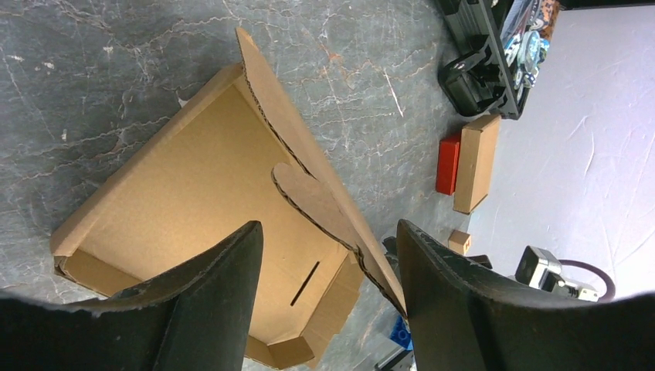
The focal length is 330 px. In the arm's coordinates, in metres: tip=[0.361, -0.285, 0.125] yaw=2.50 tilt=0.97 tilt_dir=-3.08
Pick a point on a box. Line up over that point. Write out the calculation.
Box: at (230, 168)
Going straight down, the gripper lands at: (202, 179)
Offset right in the image ≈ 0.022 m
Offset up in the image ≈ 0.004 m
Image right, in the arm's axes = (cos(yaw), sin(yaw)) = (cos(2.50), sin(2.50)) = (-0.801, 0.598)
Image up, in the arm's axes = (-sin(yaw), cos(yaw)) = (-0.598, -0.801)
Move = offset right × image right + offset up × image up = 0.022 × (-0.801, 0.598) + 0.004 × (-0.598, -0.801) = (-0.020, 0.010) m
Target = tip + move = (0.361, -0.285) + (-0.020, 0.010) = (0.341, -0.275) m
Distance to move = √((-0.020)² + 0.010²) = 0.022 m
Lined up before moving (within 0.02 m)? 0.022 ≥ 0.02, so no
